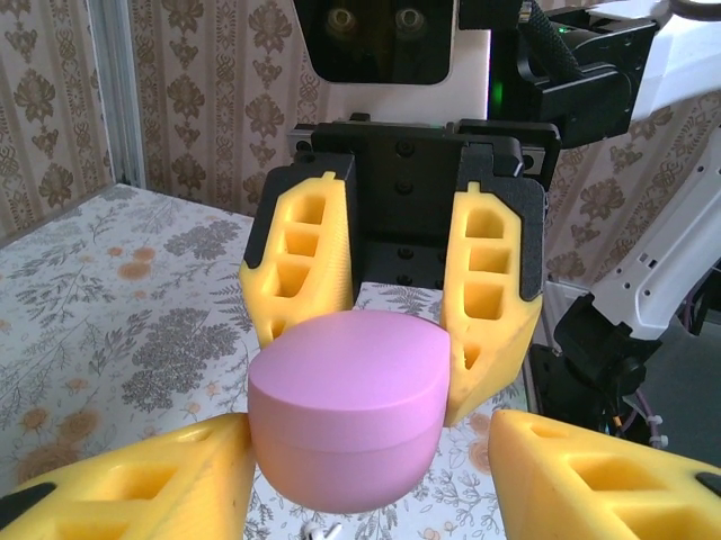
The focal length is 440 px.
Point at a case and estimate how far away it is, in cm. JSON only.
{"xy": [344, 422], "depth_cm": 7.1}
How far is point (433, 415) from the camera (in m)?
0.08
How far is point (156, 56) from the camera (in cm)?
71.3
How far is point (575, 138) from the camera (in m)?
0.22
